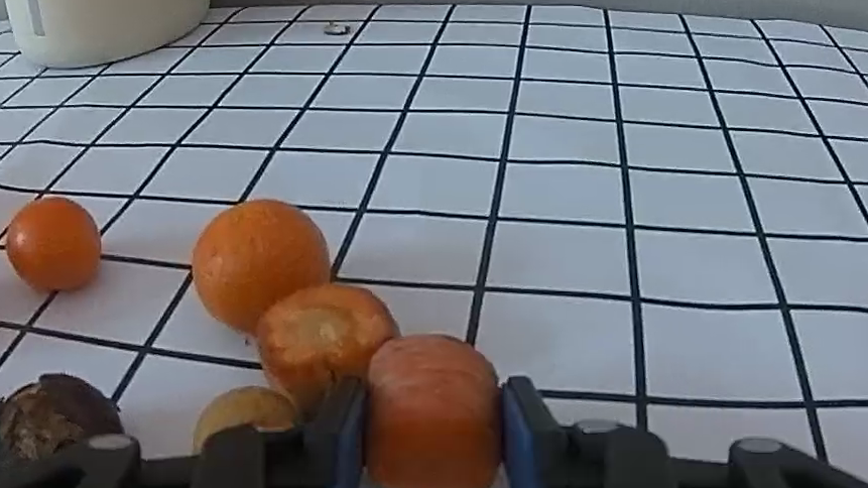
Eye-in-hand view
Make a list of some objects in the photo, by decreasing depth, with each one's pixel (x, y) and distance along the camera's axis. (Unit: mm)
1. orange fruit: [52, 244], 223 mm
2. orange fruit: [255, 254], 202 mm
3. orange fruit: [313, 339], 181 mm

